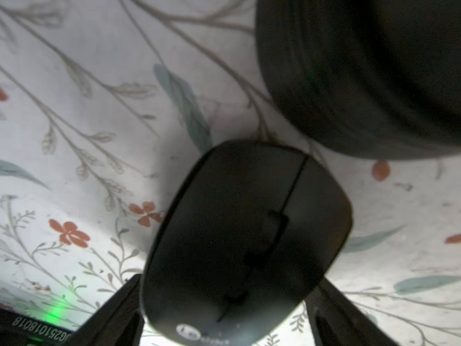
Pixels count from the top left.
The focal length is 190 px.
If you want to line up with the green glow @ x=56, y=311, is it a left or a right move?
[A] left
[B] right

A

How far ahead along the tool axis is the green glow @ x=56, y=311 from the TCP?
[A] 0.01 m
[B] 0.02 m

B

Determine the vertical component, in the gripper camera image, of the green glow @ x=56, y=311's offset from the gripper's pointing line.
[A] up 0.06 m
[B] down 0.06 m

B

